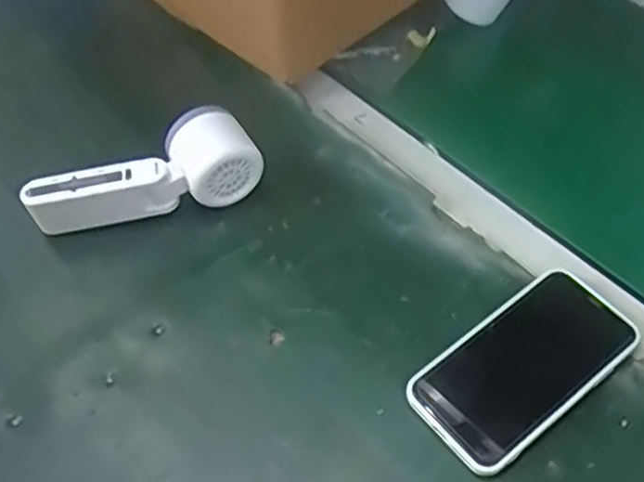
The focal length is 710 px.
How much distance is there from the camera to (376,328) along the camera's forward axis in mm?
478

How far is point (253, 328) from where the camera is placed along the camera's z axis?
479mm

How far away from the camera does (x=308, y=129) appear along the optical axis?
578mm

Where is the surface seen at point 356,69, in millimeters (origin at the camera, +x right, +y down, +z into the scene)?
(31, -153, 638)

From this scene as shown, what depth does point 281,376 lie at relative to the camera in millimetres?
456

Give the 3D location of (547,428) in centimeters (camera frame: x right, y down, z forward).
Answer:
(13.6, 11.3, 42.8)

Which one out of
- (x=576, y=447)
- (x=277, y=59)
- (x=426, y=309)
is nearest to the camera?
(x=576, y=447)

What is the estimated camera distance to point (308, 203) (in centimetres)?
54.3

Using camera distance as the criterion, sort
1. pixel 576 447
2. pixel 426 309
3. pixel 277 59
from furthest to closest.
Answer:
pixel 277 59, pixel 426 309, pixel 576 447

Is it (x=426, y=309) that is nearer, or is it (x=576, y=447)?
(x=576, y=447)

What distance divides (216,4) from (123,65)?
23.0 cm

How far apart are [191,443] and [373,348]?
13.0cm

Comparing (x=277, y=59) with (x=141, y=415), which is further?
(x=277, y=59)

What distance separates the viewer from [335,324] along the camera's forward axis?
482 mm

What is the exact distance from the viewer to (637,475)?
1.362ft

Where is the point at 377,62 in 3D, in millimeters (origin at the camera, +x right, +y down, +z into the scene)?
(50, -162, 652)

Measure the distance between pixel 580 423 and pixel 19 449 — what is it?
339mm

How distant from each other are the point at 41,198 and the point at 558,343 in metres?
0.361

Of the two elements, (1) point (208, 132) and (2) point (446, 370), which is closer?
(2) point (446, 370)

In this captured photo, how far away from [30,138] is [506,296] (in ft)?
1.720

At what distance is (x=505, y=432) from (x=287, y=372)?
0.139 m

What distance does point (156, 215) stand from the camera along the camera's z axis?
0.527 meters

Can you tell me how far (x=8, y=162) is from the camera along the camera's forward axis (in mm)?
754
